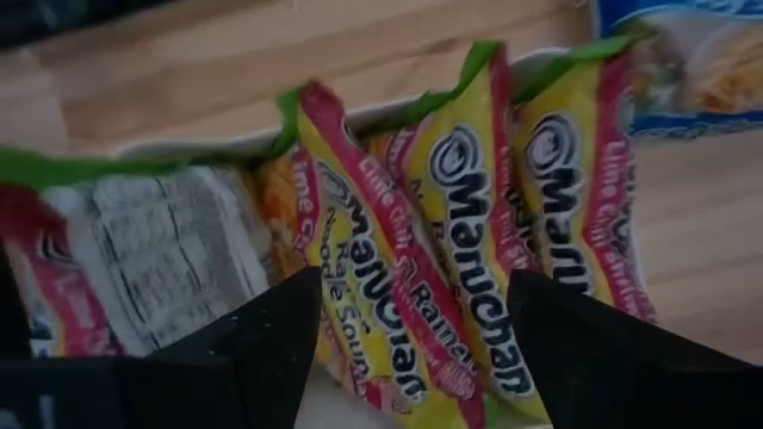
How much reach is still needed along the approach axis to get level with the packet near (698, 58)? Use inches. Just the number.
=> 3
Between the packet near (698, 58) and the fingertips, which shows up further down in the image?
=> the fingertips
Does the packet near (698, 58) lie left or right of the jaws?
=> right
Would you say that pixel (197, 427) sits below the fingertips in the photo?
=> yes
